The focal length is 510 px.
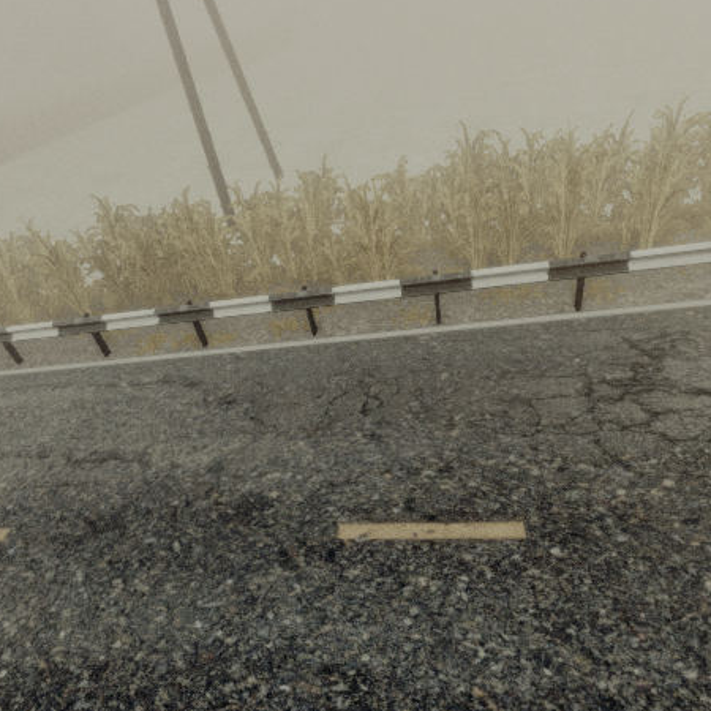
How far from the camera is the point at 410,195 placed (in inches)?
428

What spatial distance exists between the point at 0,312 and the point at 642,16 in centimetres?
3348

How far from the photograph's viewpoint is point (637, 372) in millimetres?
6261

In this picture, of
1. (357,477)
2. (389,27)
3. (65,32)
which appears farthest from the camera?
(65,32)

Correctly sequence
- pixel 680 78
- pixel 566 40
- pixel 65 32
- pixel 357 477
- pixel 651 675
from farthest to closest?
pixel 65 32 > pixel 566 40 > pixel 680 78 > pixel 357 477 > pixel 651 675

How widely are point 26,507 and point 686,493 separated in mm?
7297

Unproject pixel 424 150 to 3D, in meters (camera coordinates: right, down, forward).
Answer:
(2.20, -6.73, 17.64)

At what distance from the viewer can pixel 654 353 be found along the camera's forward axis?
650 centimetres

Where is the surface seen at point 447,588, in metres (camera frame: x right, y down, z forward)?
(0.80, 2.06, 4.37)

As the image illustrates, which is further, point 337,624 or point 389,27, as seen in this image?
point 389,27

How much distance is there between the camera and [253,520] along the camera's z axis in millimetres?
5268

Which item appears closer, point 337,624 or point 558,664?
point 558,664

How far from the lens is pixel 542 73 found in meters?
23.3

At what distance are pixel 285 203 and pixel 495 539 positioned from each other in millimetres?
8812

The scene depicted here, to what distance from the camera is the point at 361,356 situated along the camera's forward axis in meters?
7.51

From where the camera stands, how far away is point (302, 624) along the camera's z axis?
4283mm

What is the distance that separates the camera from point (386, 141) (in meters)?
19.5

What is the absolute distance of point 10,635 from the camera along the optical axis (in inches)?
180

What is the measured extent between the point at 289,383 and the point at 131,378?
2867 mm

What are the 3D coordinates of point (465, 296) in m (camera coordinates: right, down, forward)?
(1.79, -0.95, 8.71)

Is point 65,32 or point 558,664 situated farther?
point 65,32

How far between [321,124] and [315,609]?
23.0 m
